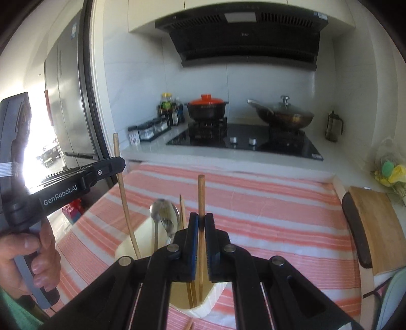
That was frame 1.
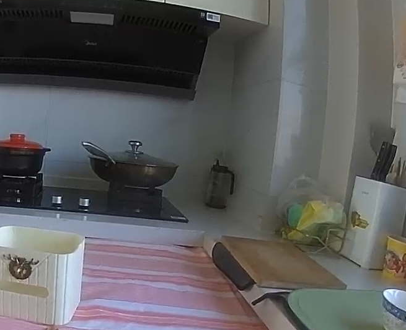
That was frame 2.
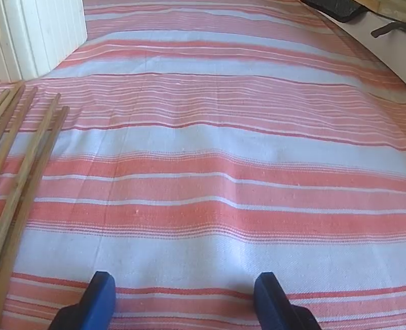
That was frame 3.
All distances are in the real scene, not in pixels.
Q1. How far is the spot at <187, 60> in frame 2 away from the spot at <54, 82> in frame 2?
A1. I'd say 0.553m.

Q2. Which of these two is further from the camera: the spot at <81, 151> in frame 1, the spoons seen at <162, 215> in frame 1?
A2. It would be the spot at <81, 151> in frame 1.

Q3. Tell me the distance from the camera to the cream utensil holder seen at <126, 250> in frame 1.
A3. About 0.220m from the camera.

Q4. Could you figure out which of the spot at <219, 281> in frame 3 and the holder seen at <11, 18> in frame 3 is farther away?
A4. The more distant is the holder seen at <11, 18> in frame 3.

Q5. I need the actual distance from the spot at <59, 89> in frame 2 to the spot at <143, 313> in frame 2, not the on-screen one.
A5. Roughly 1.185m.

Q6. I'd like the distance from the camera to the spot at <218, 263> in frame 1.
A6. Around 0.073m.

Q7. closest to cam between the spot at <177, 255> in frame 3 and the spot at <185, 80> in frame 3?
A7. I'd say the spot at <177, 255> in frame 3.

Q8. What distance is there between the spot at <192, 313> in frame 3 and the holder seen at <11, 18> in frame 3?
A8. roughly 0.266m

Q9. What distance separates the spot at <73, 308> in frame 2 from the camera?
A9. Maybe 0.576m.

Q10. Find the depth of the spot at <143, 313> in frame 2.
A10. The spot at <143, 313> in frame 2 sits about 0.640m away.

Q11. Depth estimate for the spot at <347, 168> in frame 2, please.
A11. I'd estimate 1.159m.

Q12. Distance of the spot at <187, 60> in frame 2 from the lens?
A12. Approximately 1.506m.

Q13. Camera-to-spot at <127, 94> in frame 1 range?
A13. Looks like 0.747m.

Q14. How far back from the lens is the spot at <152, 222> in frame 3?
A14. 0.143m from the camera.

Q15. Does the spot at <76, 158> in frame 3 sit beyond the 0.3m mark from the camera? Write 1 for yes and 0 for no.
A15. 0

